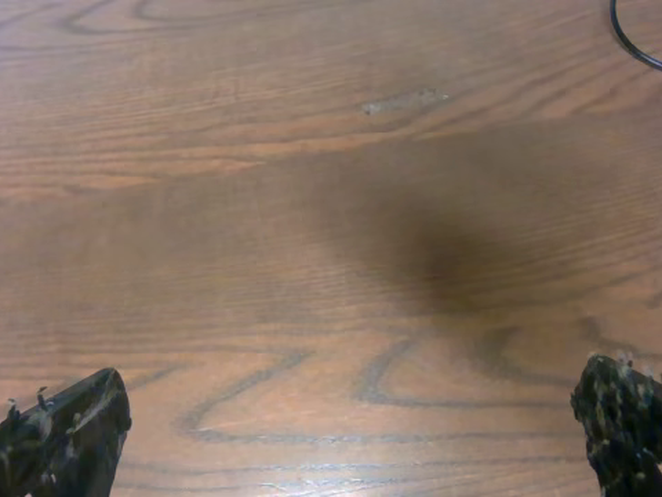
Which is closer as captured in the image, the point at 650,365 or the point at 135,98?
the point at 650,365

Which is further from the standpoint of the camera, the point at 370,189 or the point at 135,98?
the point at 135,98

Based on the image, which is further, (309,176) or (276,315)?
(309,176)

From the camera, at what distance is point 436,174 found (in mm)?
394

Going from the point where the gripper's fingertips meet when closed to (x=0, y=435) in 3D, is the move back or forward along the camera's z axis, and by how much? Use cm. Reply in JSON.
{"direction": "back", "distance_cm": 2.7}

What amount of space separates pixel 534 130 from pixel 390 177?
136mm

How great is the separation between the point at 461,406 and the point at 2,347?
1.280ft

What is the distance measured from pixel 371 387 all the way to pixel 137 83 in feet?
1.324

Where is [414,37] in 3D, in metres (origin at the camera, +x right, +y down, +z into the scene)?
(0.086, -0.217, 0.456)

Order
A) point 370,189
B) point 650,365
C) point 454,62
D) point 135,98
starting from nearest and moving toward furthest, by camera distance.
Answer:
1. point 650,365
2. point 370,189
3. point 454,62
4. point 135,98

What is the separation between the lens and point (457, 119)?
412 millimetres

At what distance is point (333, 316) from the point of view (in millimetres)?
361

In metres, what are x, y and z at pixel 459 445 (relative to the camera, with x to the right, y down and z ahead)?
(0.091, 0.138, 0.312)

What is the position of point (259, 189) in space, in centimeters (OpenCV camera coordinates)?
(-6.5, -5.4, 41.5)

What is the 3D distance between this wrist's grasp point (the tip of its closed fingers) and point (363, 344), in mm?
258

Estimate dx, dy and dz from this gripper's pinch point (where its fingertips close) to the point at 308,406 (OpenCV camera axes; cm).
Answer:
(-1.9, 8.4, 24.3)

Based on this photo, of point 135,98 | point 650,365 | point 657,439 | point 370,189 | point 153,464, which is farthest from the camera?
point 135,98

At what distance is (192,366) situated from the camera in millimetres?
363

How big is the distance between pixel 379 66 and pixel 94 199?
0.311 m

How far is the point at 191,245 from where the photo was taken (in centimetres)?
40.4

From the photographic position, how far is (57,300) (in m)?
0.404

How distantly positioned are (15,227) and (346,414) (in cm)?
36.8

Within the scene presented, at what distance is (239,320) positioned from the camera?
0.371 metres

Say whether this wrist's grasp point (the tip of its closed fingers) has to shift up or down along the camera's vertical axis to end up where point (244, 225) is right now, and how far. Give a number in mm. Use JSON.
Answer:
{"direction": "up", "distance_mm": 55}

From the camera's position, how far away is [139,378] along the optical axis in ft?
1.198

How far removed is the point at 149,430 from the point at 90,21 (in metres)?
0.480

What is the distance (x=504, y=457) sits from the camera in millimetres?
305
